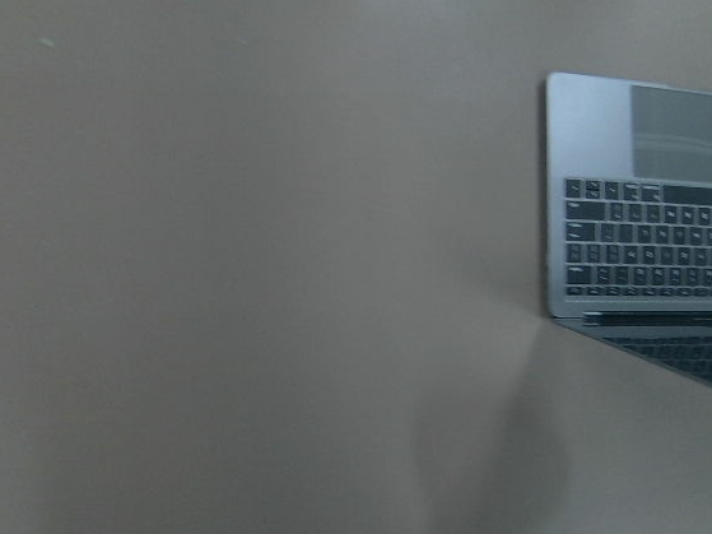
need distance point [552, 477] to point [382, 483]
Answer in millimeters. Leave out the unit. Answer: 149
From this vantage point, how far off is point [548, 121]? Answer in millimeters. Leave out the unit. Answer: 509
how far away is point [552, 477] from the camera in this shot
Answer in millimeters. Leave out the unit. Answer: 490
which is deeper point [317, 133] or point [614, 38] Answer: point [614, 38]
